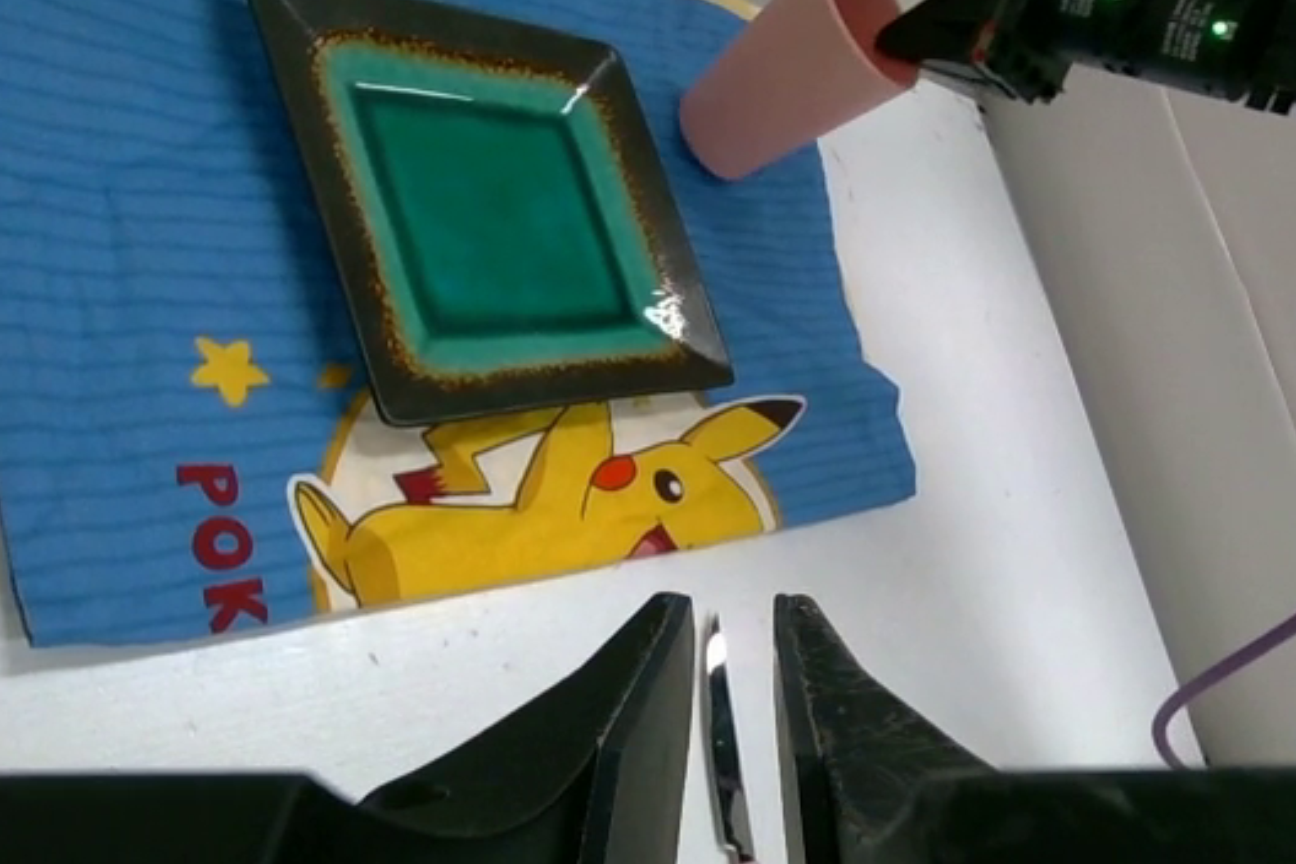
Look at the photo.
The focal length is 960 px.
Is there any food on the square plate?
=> No, the plate is empty.
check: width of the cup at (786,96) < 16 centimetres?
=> yes
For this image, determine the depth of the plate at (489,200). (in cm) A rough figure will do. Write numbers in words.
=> forty-six centimetres
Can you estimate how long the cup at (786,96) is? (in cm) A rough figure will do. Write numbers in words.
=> fourteen centimetres
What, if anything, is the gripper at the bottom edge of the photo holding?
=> It isn't gripping anything yet; its jaws are open on either side of a knife.
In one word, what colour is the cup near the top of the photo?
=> Pink
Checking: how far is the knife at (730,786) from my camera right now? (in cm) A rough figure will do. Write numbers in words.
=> forty-six centimetres
